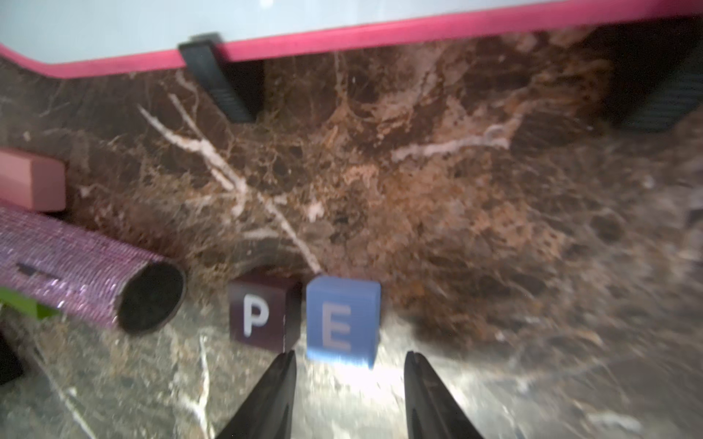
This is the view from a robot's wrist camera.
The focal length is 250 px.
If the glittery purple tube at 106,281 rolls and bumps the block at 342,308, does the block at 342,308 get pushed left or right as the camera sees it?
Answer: right
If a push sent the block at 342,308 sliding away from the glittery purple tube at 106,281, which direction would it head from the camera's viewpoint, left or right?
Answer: right
